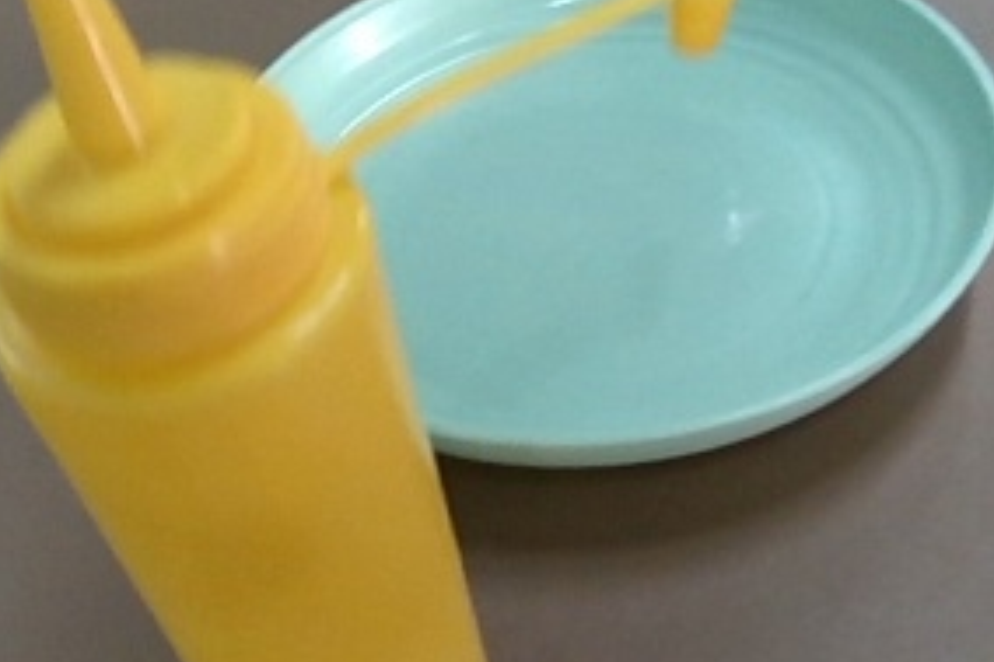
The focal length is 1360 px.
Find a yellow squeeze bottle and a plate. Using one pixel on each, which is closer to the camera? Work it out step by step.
Yellow squeeze bottle: at (190, 323), depth ≈ 13.7 cm
Plate: at (656, 253), depth ≈ 33.3 cm
Compare the depths: 13.7 < 33.3
Closer: yellow squeeze bottle
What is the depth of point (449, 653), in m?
0.20
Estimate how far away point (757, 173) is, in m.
0.35
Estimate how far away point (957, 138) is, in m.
0.33
